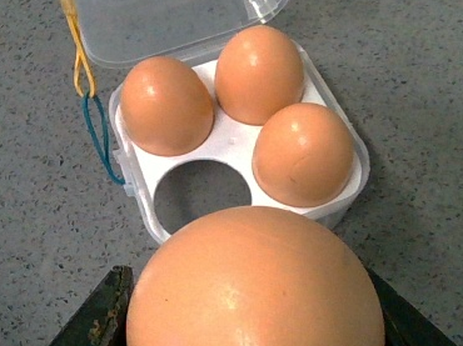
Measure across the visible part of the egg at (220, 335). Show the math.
True size ≈ 4.0 cm
Endpoints: (127, 335), (384, 335)
Size in pixels = 384 - 127 = 257 px
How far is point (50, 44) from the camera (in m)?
0.31
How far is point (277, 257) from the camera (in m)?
0.07
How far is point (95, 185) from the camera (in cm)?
25.2
